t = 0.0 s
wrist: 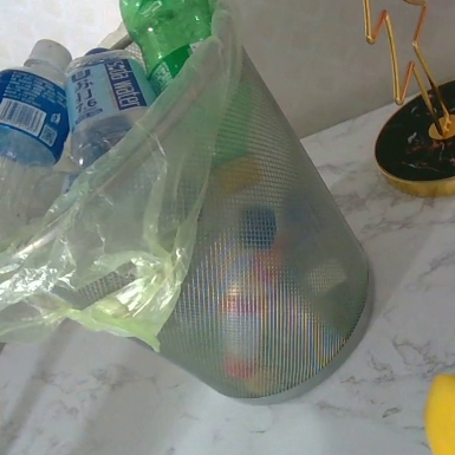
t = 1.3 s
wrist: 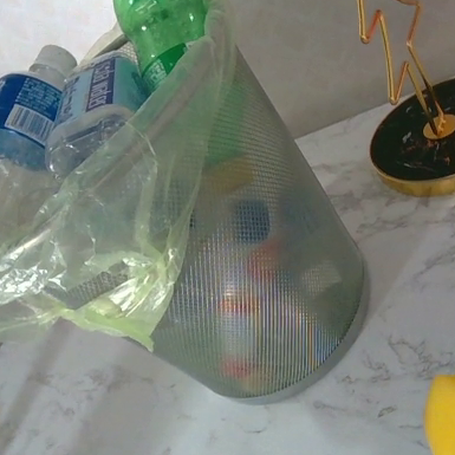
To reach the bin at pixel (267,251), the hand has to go right.
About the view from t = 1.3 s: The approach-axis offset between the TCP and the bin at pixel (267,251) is 8 inches.
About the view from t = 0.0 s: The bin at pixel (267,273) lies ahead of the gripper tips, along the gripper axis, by 8 inches.
